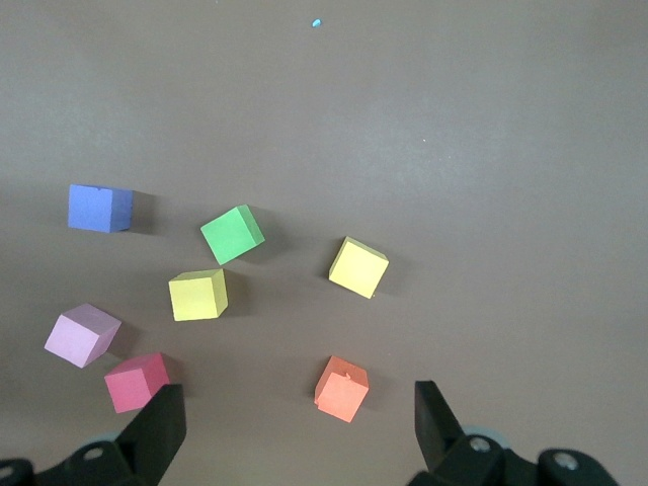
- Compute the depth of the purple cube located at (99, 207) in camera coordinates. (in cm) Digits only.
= 52.8
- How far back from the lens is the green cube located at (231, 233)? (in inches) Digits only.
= 20.8
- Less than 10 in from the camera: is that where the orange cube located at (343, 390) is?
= no
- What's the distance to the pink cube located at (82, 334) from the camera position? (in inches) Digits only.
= 21.8
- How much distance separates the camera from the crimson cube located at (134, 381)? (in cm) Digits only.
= 56.9
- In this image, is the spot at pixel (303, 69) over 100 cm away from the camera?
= no
